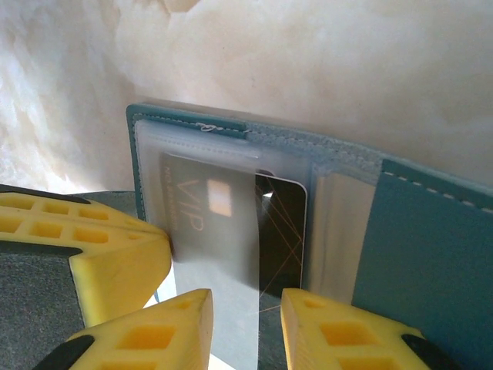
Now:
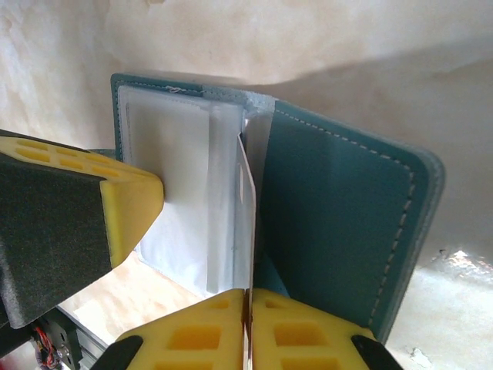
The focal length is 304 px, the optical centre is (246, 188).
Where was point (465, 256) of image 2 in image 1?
out of view
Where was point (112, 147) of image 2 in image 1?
[128, 182]
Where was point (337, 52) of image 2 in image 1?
[463, 88]
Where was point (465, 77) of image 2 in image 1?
out of view
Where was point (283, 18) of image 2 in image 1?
[371, 33]
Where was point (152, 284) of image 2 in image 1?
hidden
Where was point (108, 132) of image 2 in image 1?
[123, 165]
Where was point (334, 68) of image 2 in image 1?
[456, 112]
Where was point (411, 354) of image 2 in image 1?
out of view
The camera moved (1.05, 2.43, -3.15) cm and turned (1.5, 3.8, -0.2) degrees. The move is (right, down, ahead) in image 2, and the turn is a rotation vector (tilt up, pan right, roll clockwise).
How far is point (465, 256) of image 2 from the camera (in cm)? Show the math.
In image 1: out of view, so can't triangulate
Depth by eye ≈ 9.1 cm
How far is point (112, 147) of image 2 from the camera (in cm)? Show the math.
In image 1: (128, 182)
Lens distortion: small
Without the rotation = (128, 182) rotated by (-1.5, -3.8, 0.2) degrees = (104, 189)
Parallax in y = 189 − 147 = 42 px
Pixels from centre = 189 − 188 = 1 px
Depth = (focal length × move down − pixels from centre × move ahead) ÷ parallax = (304 × 2.43 − 1 × (-3.15)) ÷ 42 = (738.72 − (-3.15)) ÷ 42 = 741.87 ÷ 42 = 17.7 cm
